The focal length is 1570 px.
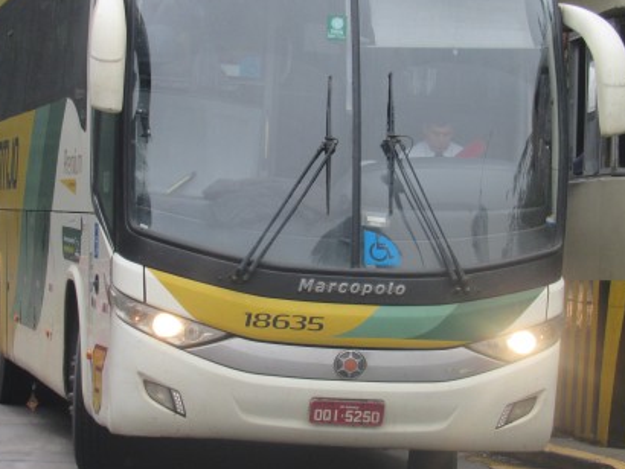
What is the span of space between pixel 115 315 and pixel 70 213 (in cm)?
206

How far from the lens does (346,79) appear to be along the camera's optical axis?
8399 millimetres

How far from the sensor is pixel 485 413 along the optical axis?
27.0ft

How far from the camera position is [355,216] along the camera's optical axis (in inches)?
322

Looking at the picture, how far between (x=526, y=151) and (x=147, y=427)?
2.55 meters

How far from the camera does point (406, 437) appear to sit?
8149mm

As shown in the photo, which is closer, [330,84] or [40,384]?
[330,84]

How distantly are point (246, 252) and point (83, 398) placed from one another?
6.13 feet

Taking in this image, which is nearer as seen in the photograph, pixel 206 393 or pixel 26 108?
pixel 206 393

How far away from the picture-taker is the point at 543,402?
8.51m

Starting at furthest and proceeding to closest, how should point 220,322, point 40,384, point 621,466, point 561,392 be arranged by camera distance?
1. point 40,384
2. point 561,392
3. point 621,466
4. point 220,322

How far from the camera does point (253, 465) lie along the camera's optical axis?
10.9 meters

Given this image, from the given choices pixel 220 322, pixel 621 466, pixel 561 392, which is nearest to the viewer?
pixel 220 322

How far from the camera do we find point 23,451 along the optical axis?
36.1 ft

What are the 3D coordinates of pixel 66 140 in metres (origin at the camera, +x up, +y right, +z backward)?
(0.63, -1.66, -10.54)

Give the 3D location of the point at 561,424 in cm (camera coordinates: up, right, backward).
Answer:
(-148, 195, -1241)

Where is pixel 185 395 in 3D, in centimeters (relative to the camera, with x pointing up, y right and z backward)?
(-82, -65, -801)

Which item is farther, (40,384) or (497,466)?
(40,384)

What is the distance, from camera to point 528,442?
8.47m

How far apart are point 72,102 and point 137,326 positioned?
273 cm

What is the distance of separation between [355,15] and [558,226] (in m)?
1.61

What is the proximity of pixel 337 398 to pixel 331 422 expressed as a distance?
0.44 feet

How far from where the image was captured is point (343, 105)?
835cm
